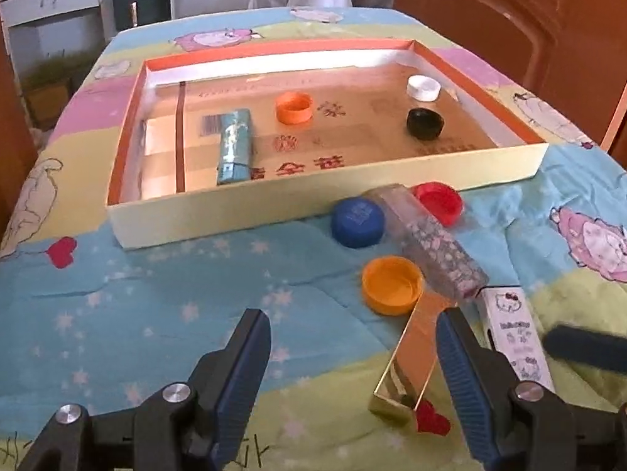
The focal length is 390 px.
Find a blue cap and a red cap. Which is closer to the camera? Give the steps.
Blue cap: at (357, 222), depth: about 21.1 cm
Red cap: at (439, 202), depth: about 23.7 cm
Comparison: 21.1 < 23.7
Closer: blue cap
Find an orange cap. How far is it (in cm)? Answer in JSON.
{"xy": [391, 283], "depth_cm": 18.9}
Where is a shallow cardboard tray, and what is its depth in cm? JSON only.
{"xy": [296, 210], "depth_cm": 21.9}
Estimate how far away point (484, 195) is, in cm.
25.7
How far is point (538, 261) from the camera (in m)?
0.219
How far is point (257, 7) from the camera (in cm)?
121.9
